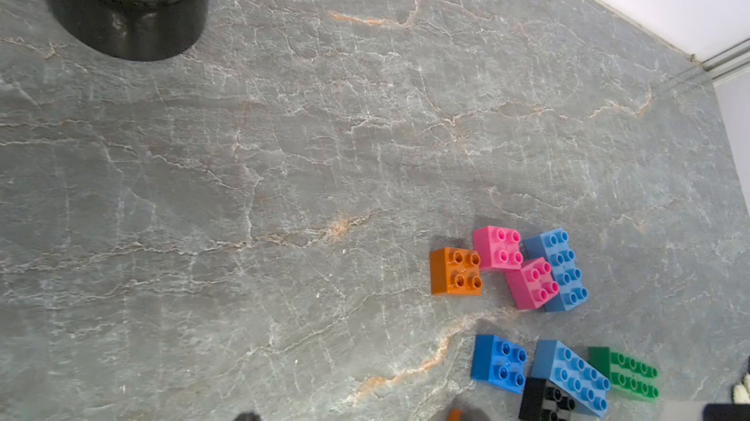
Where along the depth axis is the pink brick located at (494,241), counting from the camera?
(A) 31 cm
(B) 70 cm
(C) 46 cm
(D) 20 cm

A

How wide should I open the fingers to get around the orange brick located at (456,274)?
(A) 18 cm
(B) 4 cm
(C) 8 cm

B

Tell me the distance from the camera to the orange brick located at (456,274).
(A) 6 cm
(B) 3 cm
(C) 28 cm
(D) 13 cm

C

